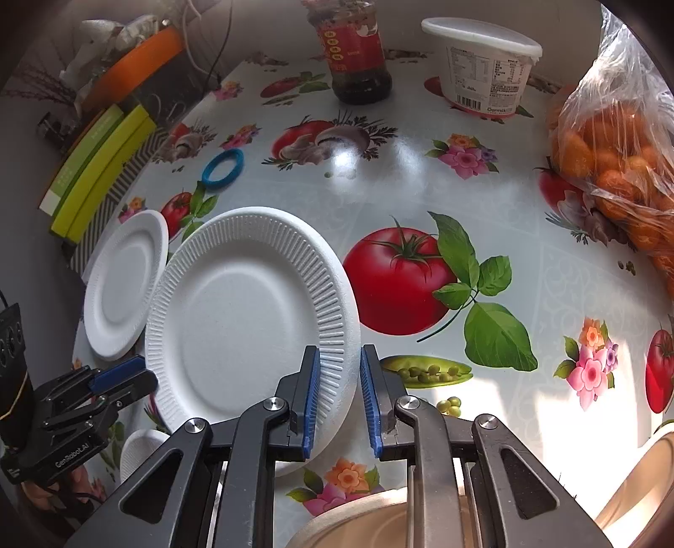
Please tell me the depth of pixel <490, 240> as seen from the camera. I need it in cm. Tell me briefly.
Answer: The estimated depth of pixel <490, 240> from the camera is 14.1 centimeters.
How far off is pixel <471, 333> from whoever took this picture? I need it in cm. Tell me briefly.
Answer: From the viewpoint of this photo, pixel <471, 333> is 12.7 centimeters away.
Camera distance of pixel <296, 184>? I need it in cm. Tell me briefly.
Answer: The camera is separated from pixel <296, 184> by 19.8 centimeters.
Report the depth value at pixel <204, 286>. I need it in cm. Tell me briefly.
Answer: In this image, the depth of pixel <204, 286> is roughly 17.4 centimeters.
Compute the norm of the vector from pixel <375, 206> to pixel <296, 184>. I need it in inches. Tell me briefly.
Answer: The actual distance between pixel <375, 206> and pixel <296, 184> is close to 2.8 inches.
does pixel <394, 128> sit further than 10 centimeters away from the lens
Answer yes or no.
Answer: yes
